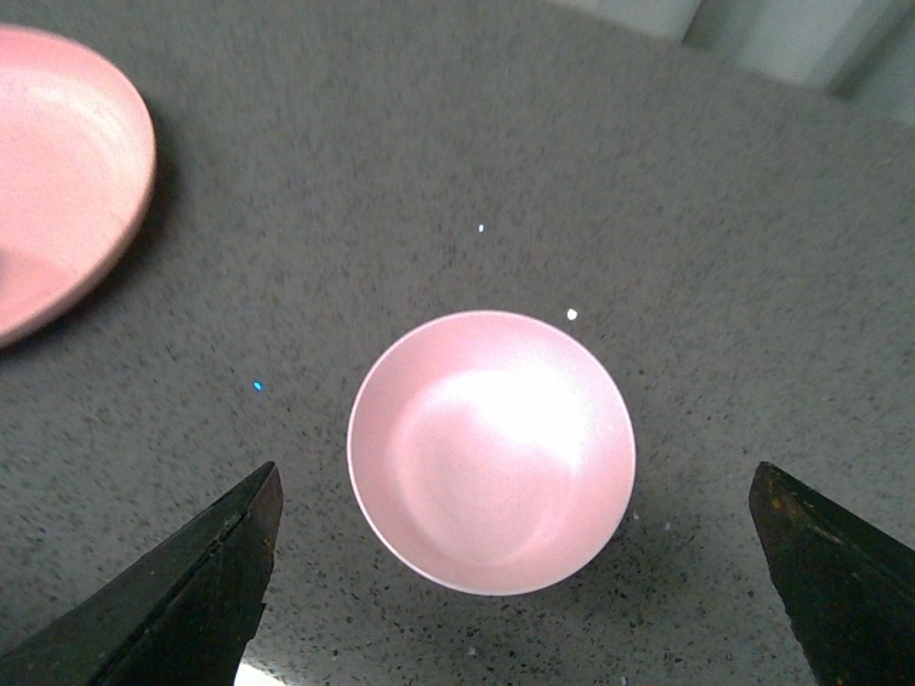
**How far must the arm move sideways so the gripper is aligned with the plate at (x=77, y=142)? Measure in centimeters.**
23.7 centimeters left to line up with the plate at (x=77, y=142).

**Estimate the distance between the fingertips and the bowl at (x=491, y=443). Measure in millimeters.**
Estimated at 179 millimeters.

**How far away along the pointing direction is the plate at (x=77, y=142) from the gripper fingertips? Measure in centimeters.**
I'd say 27.8 centimeters.

